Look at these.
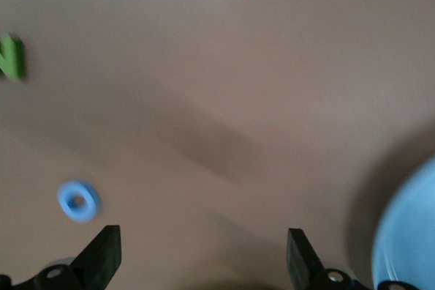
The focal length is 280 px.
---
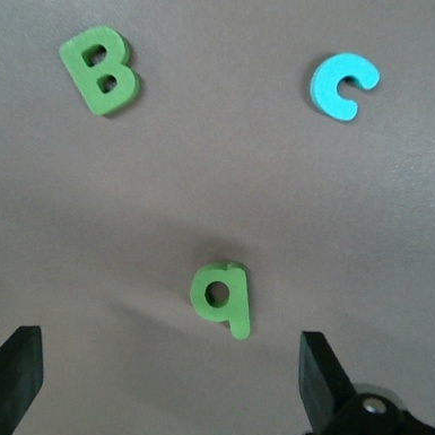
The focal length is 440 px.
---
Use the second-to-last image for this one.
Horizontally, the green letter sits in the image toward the left.
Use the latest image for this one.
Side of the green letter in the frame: left.
